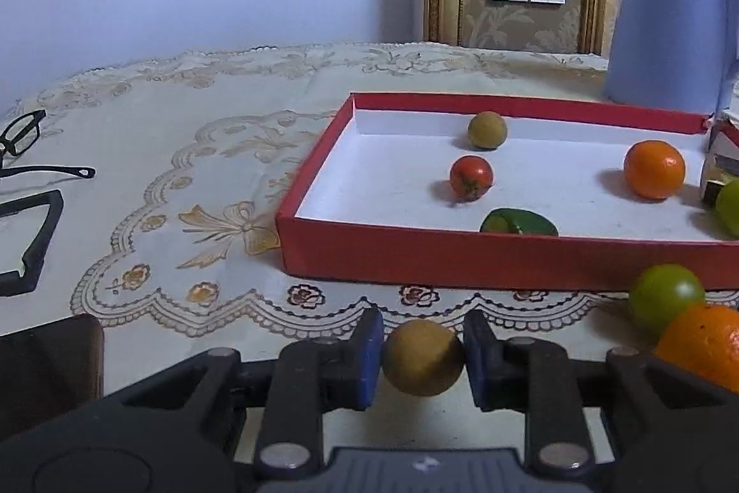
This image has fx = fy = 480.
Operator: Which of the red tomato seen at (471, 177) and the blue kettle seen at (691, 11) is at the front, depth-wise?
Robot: The red tomato.
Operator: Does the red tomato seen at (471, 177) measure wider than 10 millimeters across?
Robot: Yes.
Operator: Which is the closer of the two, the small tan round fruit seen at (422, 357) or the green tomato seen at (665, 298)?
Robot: The small tan round fruit.
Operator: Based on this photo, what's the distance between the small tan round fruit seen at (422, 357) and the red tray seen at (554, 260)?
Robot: Roughly 103 millimeters.
